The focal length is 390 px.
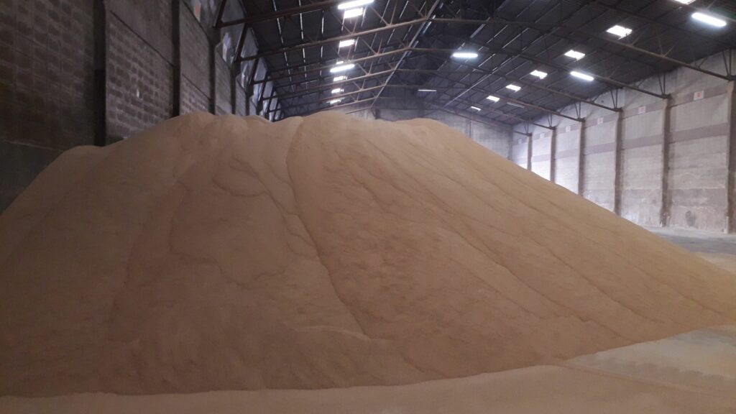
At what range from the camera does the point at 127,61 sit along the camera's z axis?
677 cm

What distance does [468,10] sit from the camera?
48.6ft

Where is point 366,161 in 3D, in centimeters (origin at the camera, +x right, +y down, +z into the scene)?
(-2, -48, 410)

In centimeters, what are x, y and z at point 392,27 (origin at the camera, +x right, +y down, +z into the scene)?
(87, -629, 1363)

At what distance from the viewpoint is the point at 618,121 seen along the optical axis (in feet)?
59.7

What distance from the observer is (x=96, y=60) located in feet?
19.6

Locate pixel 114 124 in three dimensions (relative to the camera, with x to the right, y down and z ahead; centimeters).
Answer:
(-416, -135, 638)

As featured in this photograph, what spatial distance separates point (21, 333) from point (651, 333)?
433 cm

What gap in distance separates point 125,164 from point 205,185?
101cm

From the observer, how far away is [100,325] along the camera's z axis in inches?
94.6

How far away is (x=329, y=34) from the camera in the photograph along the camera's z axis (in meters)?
15.0

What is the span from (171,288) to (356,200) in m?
1.65

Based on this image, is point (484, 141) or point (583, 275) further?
point (484, 141)

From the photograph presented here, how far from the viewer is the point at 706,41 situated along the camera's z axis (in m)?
12.9

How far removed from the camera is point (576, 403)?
6.82 feet

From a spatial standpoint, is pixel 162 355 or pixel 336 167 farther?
pixel 336 167

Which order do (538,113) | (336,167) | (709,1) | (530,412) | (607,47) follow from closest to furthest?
(530,412), (336,167), (709,1), (607,47), (538,113)

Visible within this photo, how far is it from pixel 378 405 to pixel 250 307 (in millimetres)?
1026

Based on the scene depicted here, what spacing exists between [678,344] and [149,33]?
917 cm

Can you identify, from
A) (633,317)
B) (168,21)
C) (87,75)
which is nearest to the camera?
(633,317)

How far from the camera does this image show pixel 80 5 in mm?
5598

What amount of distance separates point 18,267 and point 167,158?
1577 millimetres

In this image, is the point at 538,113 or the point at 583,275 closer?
the point at 583,275
